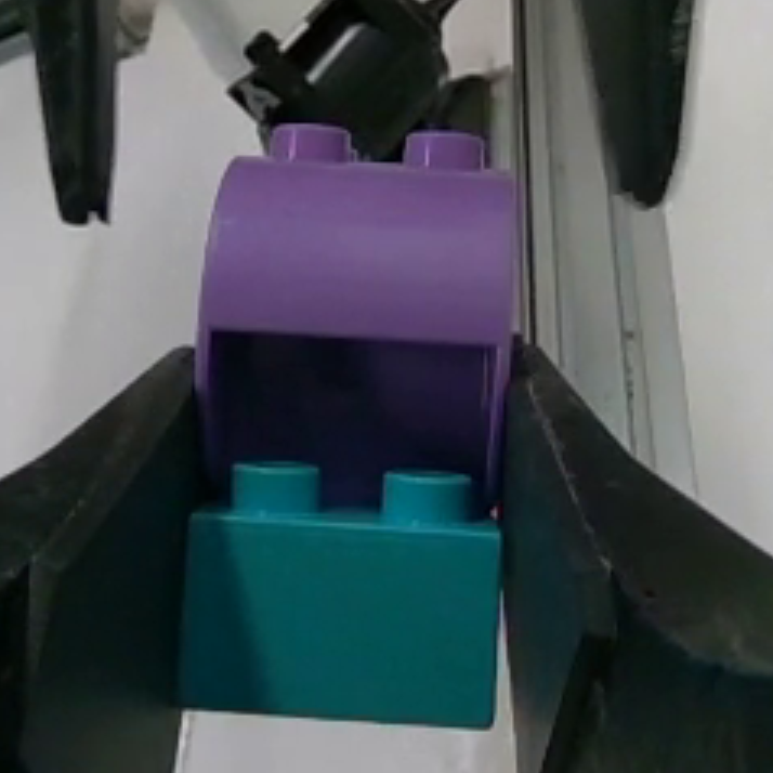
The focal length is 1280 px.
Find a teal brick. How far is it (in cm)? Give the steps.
Position in the image: (342, 589)
Opposite edges: (333, 720), (347, 512)
Size in pixels = sqrt((347 - 333)^2 + (720 - 512)^2) = 208 px
Real size: about 2.1 cm
Depth = focal length * real size / size in pixels = 1280 * 2.1 / 208 = 12.9 cm
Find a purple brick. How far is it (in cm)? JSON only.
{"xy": [358, 248], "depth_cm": 13.0}
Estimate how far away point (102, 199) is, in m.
0.160
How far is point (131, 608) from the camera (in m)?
0.101
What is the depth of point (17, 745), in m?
0.073
